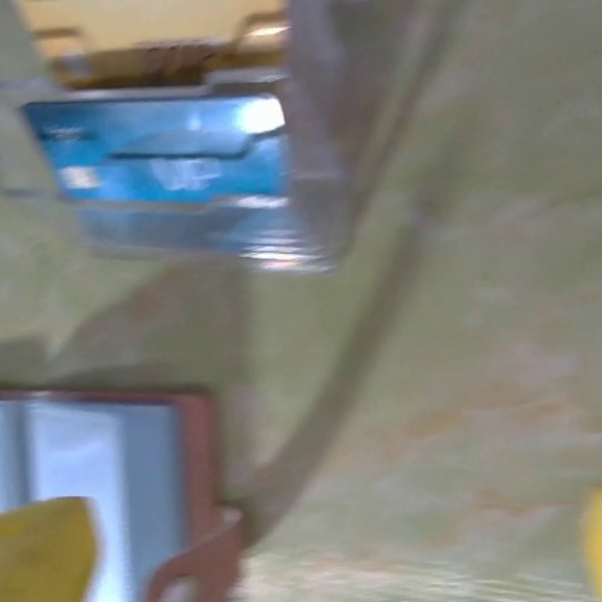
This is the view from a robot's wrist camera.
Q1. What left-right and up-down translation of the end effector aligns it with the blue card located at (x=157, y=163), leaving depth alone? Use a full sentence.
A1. To aim the arm at the blue card located at (x=157, y=163), jog it 5.6 cm to the left and 3.5 cm up.

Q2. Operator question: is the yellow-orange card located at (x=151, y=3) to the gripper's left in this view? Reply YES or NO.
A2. YES

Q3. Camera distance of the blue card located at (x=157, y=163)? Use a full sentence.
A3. The distance between the lens and the blue card located at (x=157, y=163) is 18.0 cm.

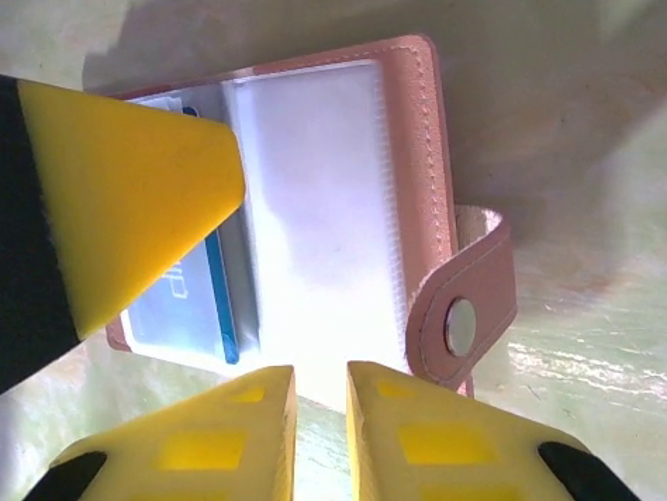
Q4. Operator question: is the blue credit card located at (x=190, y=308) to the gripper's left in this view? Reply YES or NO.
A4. YES

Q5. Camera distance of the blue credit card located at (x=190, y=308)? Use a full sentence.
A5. The distance between the lens and the blue credit card located at (x=190, y=308) is 18.6 cm.

